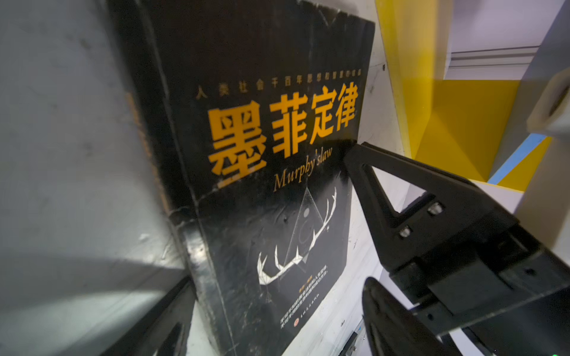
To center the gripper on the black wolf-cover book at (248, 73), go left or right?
left
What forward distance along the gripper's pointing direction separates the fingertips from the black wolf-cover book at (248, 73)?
22 millimetres
